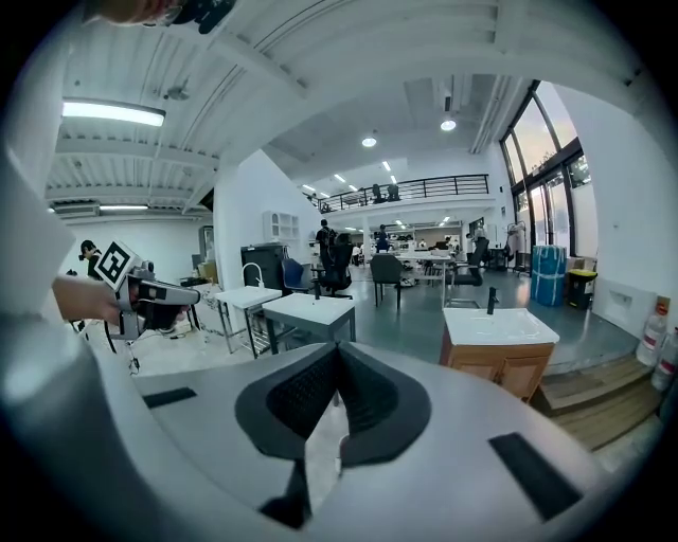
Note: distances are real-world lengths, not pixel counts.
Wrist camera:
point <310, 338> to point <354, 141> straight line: 6.57 m
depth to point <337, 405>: 1.03 m
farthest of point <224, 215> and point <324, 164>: point <324, 164>
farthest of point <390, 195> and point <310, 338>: point <390, 195>
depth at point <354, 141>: 5.08 m
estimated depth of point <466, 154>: 4.10 m
